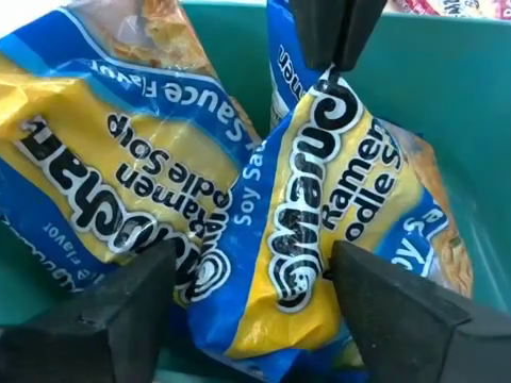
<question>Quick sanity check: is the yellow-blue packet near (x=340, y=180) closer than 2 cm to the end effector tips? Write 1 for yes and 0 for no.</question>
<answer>0</answer>
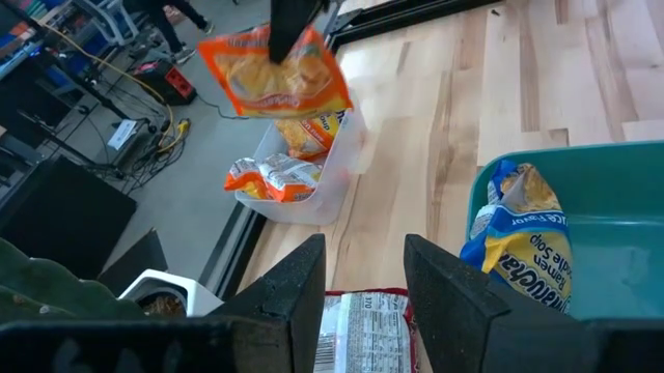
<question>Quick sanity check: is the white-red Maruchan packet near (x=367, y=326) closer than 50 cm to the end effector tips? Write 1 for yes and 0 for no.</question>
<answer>1</answer>
